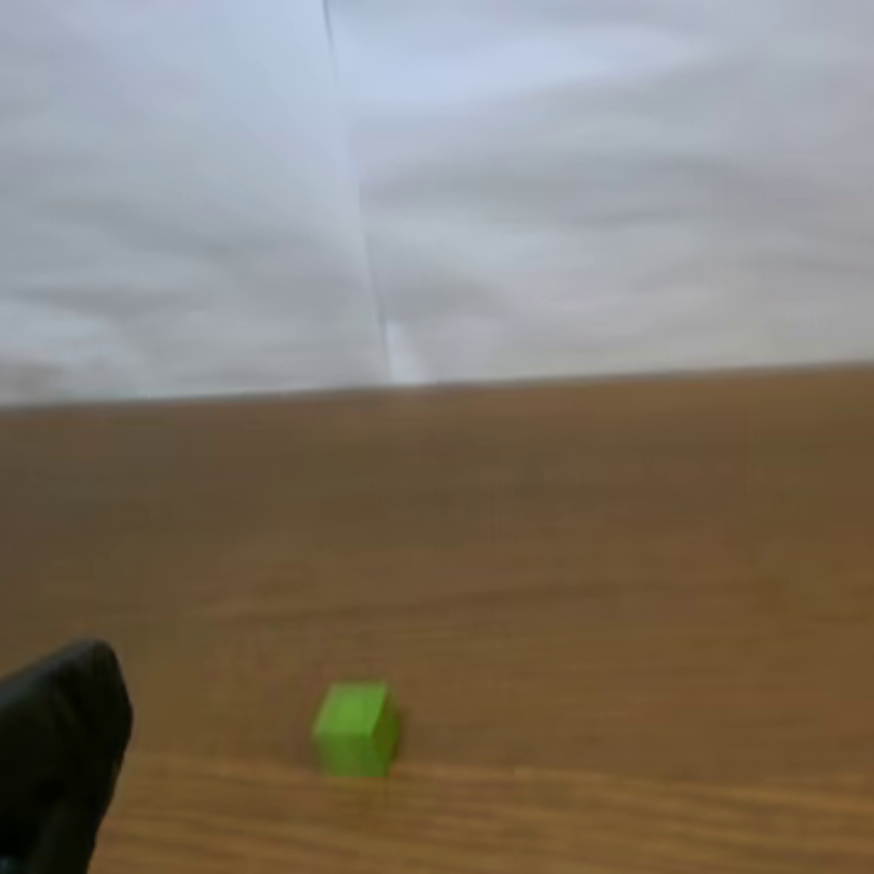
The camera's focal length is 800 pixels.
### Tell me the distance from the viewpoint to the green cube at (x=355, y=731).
13.0 inches, roughly.

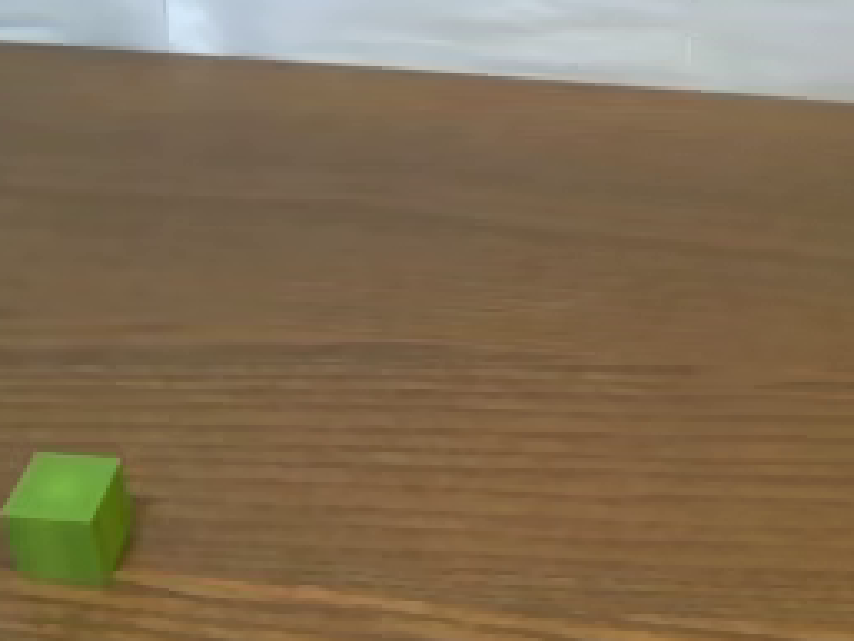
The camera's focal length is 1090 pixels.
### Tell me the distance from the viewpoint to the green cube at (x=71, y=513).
12.3 inches, roughly.

